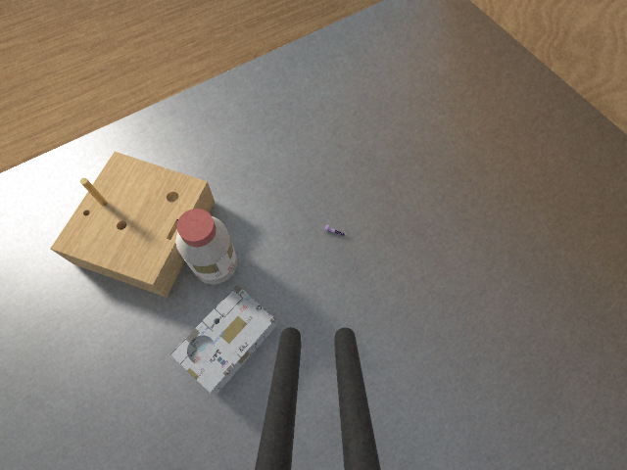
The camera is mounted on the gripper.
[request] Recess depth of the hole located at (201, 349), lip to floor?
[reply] 0.5 cm.
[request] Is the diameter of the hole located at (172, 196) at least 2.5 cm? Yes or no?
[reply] No.
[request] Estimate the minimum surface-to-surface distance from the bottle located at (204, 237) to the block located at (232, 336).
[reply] 2.1 cm.
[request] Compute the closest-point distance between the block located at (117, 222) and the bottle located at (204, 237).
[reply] 0.7 cm.
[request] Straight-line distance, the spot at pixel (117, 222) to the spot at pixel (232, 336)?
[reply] 15.8 cm.
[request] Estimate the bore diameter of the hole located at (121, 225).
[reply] 0.9 cm.
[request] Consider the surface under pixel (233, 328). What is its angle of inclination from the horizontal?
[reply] 0°.
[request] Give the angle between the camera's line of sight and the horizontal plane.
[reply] 66°.
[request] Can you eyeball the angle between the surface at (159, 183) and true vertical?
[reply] 90°.
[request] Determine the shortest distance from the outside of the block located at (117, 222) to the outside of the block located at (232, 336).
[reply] 5.4 cm.
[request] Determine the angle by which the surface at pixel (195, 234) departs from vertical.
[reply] 90°.
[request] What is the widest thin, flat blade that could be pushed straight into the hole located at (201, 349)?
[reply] 2.5 cm.
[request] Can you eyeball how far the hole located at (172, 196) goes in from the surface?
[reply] 0.5 cm.
